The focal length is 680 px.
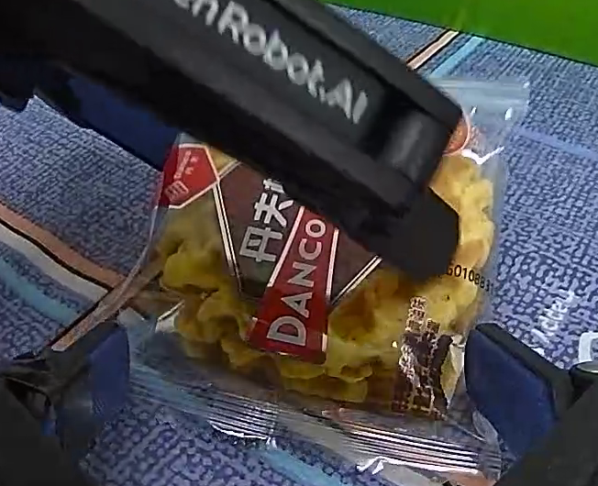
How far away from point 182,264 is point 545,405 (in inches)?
3.73

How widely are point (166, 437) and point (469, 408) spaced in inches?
2.80

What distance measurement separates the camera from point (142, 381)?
0.166 m

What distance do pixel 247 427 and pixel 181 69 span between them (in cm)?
10.0

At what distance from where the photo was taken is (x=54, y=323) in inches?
7.09

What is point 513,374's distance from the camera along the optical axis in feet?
0.355

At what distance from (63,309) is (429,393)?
102mm

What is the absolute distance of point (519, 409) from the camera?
10.5cm

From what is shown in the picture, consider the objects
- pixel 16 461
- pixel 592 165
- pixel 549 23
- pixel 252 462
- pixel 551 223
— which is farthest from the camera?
pixel 549 23

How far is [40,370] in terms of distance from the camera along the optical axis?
9.9 centimetres

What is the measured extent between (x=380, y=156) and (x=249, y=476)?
0.279 ft

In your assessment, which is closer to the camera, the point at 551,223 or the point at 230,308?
the point at 230,308

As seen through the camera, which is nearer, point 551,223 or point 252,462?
point 252,462

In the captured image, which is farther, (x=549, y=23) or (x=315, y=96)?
(x=549, y=23)

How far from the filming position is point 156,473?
0.479 feet

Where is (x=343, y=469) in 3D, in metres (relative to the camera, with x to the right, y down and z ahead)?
(0.010, 0.051, 0.146)

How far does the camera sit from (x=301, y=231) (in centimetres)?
15.7

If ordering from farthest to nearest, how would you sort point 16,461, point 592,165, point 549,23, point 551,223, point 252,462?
point 549,23, point 592,165, point 551,223, point 252,462, point 16,461

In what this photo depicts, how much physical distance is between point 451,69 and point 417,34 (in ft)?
0.124

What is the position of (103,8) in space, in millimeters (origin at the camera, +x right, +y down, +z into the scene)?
(-23, -27, 74)

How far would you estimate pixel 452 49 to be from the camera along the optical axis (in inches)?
11.86

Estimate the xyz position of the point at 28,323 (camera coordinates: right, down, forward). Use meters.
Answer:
(-0.075, 0.024, 0.179)

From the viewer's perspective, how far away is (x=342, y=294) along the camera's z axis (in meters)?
0.152
